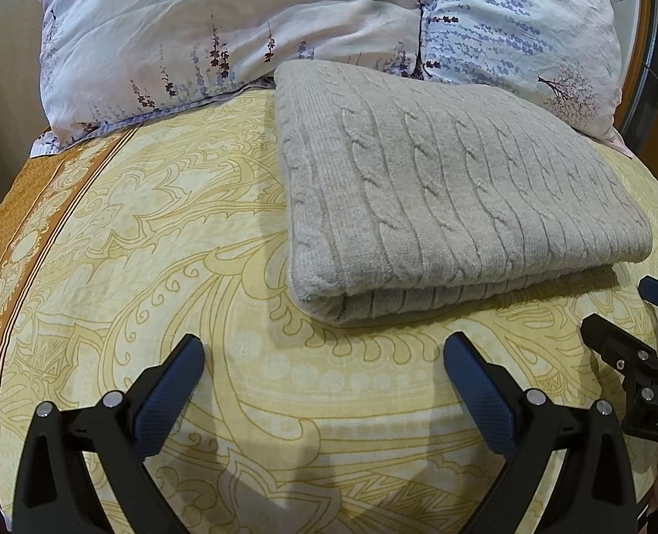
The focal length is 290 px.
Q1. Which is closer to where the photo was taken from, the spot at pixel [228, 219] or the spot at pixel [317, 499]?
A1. the spot at pixel [317, 499]

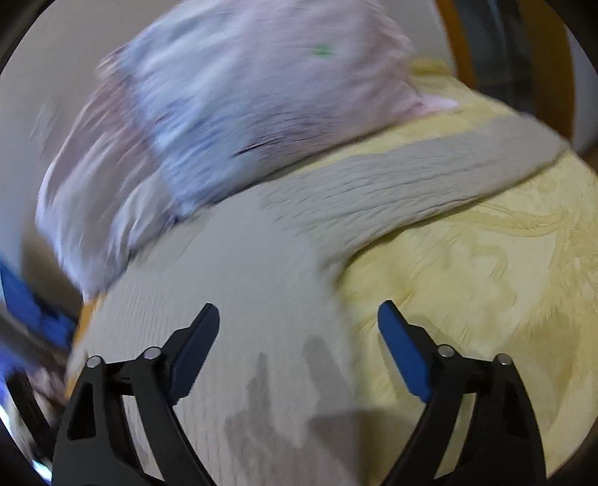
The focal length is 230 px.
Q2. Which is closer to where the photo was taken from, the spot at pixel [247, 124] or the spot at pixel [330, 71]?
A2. the spot at pixel [330, 71]

